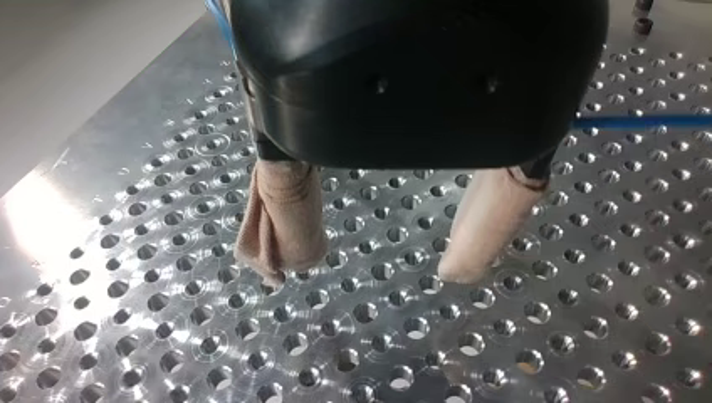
(1) How far is point (608,56) from me, looking through this camera? Report lengths in inches. Round it. Just the number.
Solution: 12
(2) How far is point (66,167) from where the picture was taken? Report lengths in inches. Round it. Just the number.
Solution: 10
(3) I'd like to know how much farther point (15,130) is than point (687,148) from where the camera is. Report lengths in inches. Round it. Just the number.
Solution: 2
(4) Estimate the true distance between point (687,148) and point (207,42). Report lengths in inches. Round it. Just the number.
Solution: 11
(5) Is point (420,239) nearer than 10 inches to the camera or not?
Solution: yes
(6) If I'm looking through this camera, how far away is point (207,42)? Report lengths in inches. Round it. Just the number.
Solution: 13
(7) In three-dimensional space, how far apart are point (420,239) and point (608,56)? Report lengths in inches. Round it. Just the number.
Solution: 7
(8) Estimate, in the real 3D scene, the distance from point (15,130) to point (93,244). Report lengths in inches. Round it. Just the number.
Solution: 5
